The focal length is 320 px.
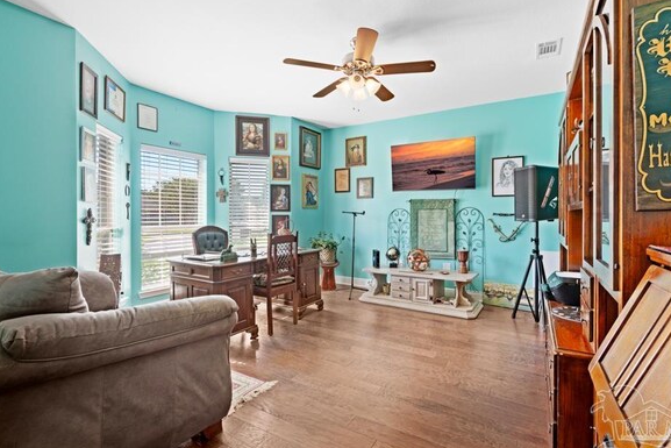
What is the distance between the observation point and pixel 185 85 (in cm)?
383

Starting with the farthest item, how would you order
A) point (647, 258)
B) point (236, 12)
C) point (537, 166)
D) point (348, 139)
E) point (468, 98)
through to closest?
point (348, 139)
point (468, 98)
point (537, 166)
point (236, 12)
point (647, 258)

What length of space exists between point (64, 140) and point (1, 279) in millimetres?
1848

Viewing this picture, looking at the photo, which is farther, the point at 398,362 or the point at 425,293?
the point at 425,293

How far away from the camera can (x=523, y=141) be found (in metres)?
4.02

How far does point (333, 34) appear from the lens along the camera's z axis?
2642 millimetres

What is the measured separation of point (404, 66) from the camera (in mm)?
2448

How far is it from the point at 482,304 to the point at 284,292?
2606mm

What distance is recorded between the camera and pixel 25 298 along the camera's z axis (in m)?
1.28

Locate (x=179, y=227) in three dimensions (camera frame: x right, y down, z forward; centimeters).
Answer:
(-209, 4, 437)

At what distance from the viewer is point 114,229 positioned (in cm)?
361

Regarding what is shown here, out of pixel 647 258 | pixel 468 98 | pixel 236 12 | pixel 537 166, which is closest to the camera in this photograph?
pixel 647 258

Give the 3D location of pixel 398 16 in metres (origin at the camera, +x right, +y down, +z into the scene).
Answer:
(0.49, -1.60, 2.38)

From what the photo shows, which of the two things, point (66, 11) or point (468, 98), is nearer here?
point (66, 11)

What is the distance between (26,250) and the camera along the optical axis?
2.49 metres

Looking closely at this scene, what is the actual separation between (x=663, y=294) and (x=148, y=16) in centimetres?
338

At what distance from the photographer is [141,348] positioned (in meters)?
1.43

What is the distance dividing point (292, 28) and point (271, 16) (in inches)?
8.0

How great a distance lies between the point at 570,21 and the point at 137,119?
4.48m

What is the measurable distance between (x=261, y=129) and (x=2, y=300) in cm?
402

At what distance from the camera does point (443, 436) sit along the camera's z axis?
176 cm

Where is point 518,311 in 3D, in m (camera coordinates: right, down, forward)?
(2.33, 1.11, 3.96)

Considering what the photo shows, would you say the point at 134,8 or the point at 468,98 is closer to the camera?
the point at 134,8
